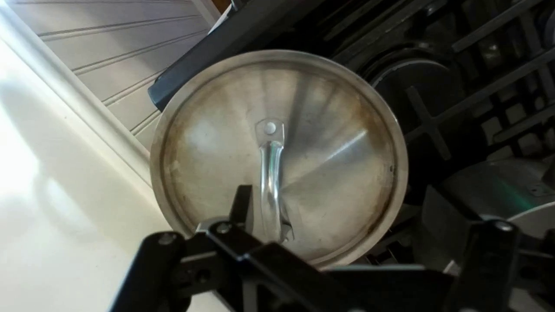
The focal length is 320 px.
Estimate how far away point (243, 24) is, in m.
0.268
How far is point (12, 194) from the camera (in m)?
0.251
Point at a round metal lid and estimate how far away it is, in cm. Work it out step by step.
Position in the image: (276, 109)
Endpoints: (158, 123), (406, 182)
Apparent size = sqrt((406 - 158)^2 + (182 - 123)^2) = 255 px
Actual size ≈ 18.6 cm
Distance from the camera = focal length * actual size / apparent size = 320 * 18.6 / 255 = 23.3 cm
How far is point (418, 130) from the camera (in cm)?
30.0
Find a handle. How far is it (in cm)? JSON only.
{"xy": [270, 128], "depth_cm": 21.6}
